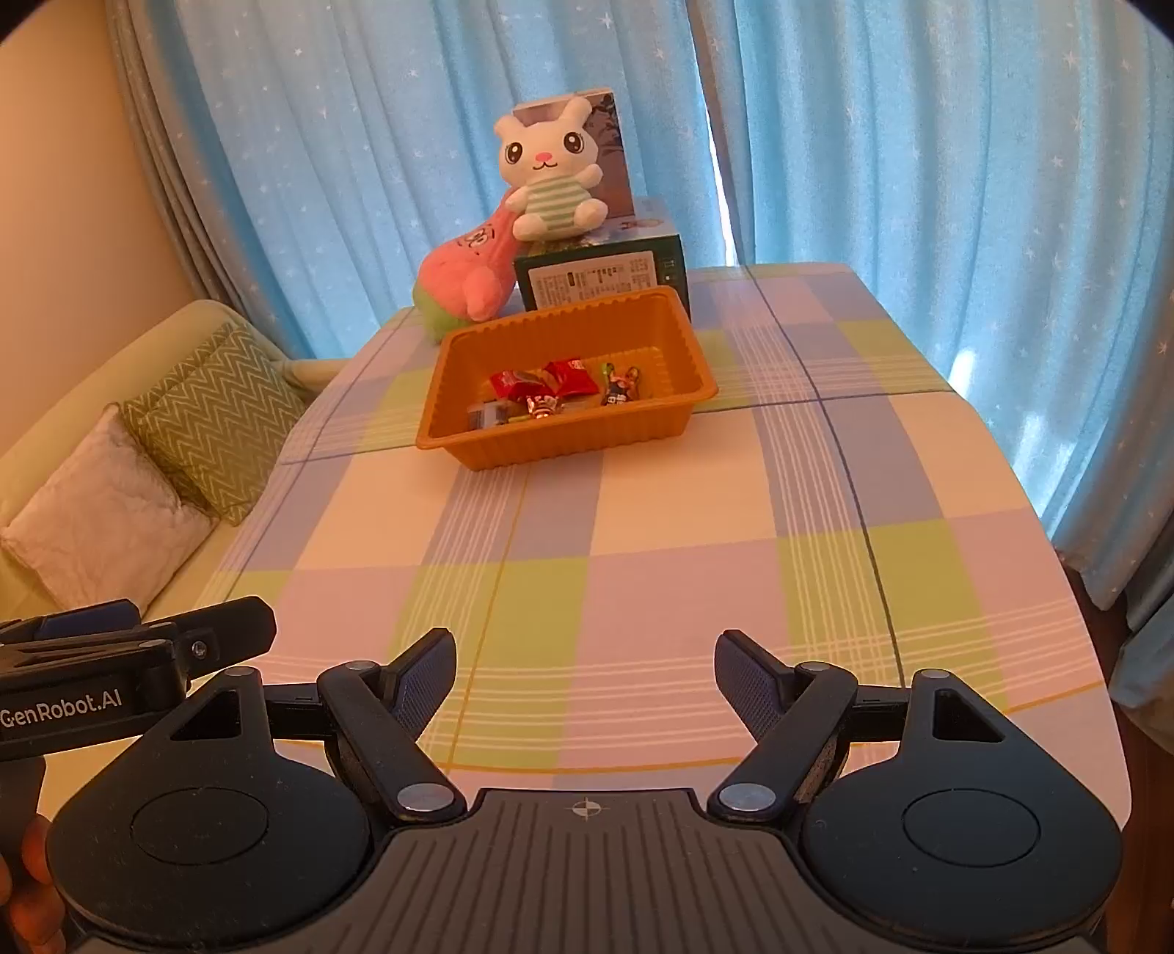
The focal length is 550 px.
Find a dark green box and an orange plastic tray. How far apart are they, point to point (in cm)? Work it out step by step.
Dark green box: pixel (629, 253), depth ≈ 58.9 cm
Orange plastic tray: pixel (642, 329), depth ≈ 59.8 cm
Gap across the image ≈ 9.4 cm
Depth gap = 59.8 − 58.9 = 0.9 cm
Total distance = √(gap across the image² + depth gap²) = √(9.4² + 0.9²) = 9.4 cm
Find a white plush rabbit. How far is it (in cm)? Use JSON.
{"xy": [548, 160], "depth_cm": 54.6}
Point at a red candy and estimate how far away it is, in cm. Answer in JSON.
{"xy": [572, 379], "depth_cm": 56.4}
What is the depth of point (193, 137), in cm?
92.1
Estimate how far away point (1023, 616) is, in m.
0.29
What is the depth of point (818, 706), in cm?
7.6
